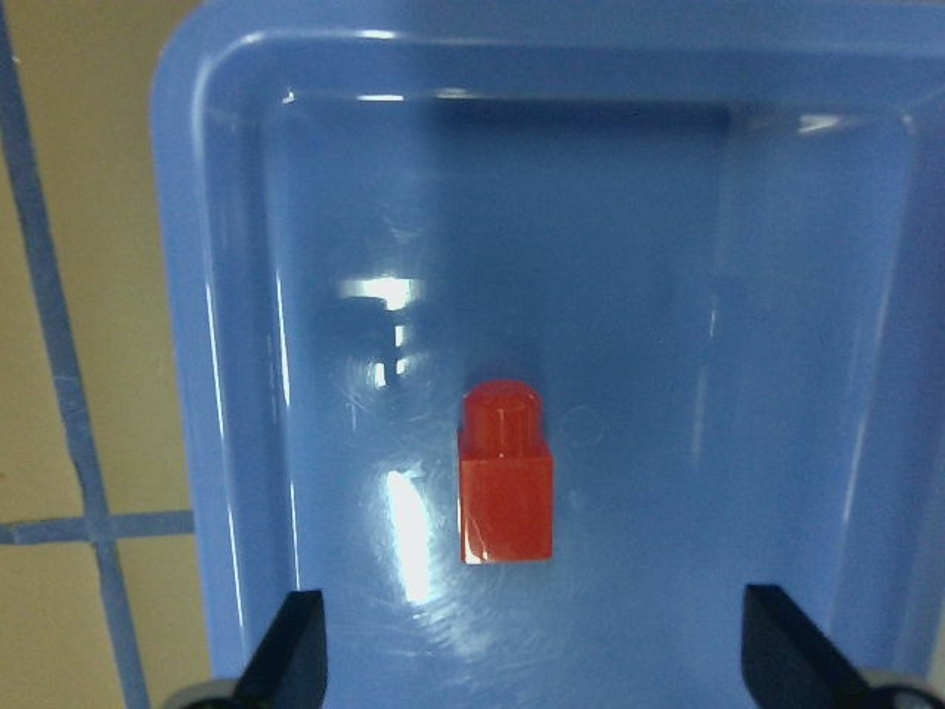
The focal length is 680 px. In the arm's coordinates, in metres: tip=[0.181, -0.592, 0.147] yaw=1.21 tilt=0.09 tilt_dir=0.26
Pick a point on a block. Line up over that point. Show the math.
Block: pixel (505, 476)
Spot straight below the gripper: (504, 492)
Gap right in the image ≈ 0.001 m
Gap up in the image ≈ 0.006 m
Image right, in the arm's axes = (cos(yaw), sin(yaw)) = (cos(1.21), sin(1.21)) = (0.353, 0.936)
Image up, in the arm's axes = (-sin(yaw), cos(yaw)) = (-0.936, 0.353)
Move = gap right * image right + gap up * image up = 0.001 * (0.353, 0.936) + 0.006 * (-0.936, 0.353) = (-0.005, 0.003) m
Goal = tip + move = (0.181, -0.592) + (-0.005, 0.003) = (0.176, -0.589) m
Distance to move = sqrt((-0.005)^2 + 0.003^2) = 0.006 m
Lined up already (within 0.02 m)? 0.006 < 0.02, so yes
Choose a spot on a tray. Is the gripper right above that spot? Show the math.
Tray: pixel (238, 296)
Spot straight below the gripper: (504, 492)
Gap right in the image ≈ -0.085 m
Gap up in the image ≈ 0.065 m
Image right, in the arm's axes = (cos(yaw), sin(yaw)) = (cos(1.21), sin(1.21)) = (0.353, 0.936)
Image up, in the arm's axes = (-sin(yaw), cos(yaw)) = (-0.936, 0.353)
Move = gap right * image right + gap up * image up = -0.085 * (0.353, 0.936) + 0.065 * (-0.936, 0.353) = (-0.091, -0.057) m
Goal = tip + move = (0.181, -0.592) + (-0.091, -0.057) = (0.090, -0.649) m
Distance to move = sqrt((-0.091)^2 + (-0.057)^2) = 0.107 m
Lined up (within 0.02 m)? 0.107 >= 0.02, so no
